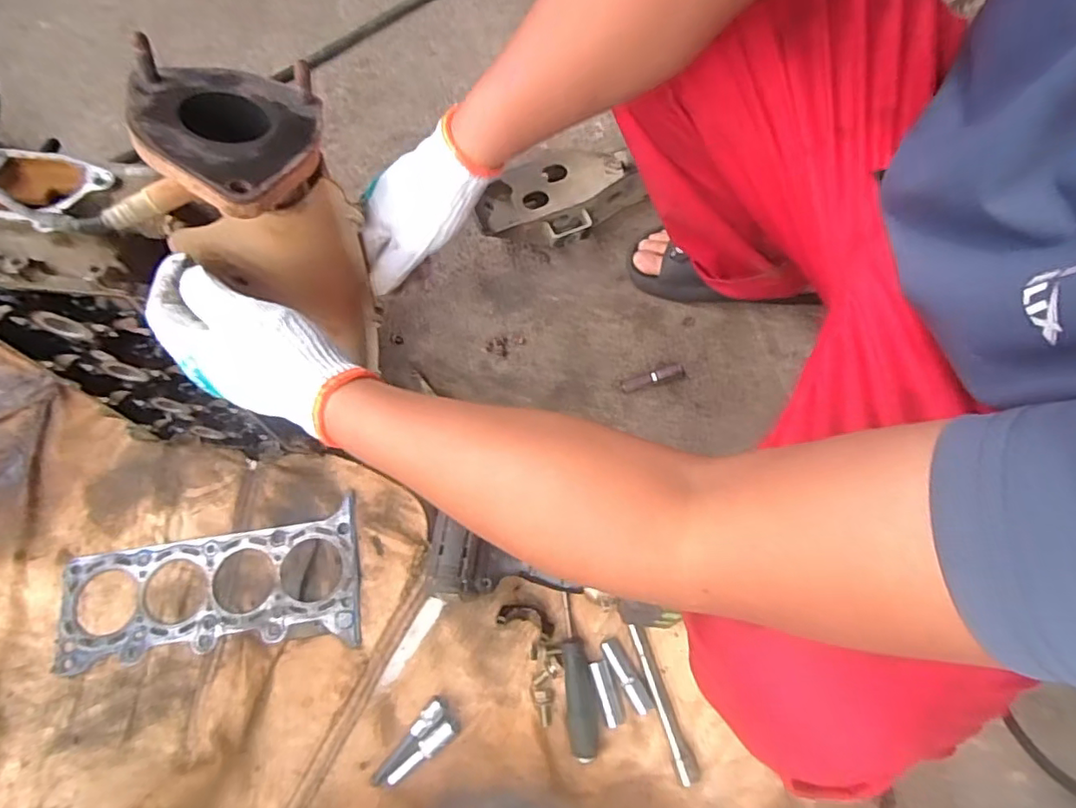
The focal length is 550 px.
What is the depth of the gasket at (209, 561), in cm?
62.0
